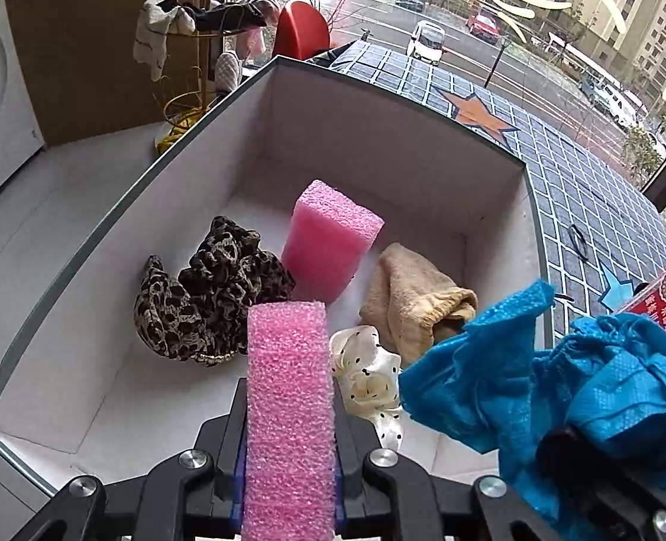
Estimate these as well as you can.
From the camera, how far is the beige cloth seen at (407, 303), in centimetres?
21.0 centimetres
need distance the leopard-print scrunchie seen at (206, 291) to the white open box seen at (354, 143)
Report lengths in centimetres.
16.9 centimetres
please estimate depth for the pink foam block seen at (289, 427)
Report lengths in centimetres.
7.7 centimetres
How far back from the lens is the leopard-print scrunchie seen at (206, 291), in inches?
6.9 inches
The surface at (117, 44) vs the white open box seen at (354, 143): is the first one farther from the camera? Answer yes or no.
yes
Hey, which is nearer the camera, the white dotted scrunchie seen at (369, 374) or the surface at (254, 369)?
the surface at (254, 369)
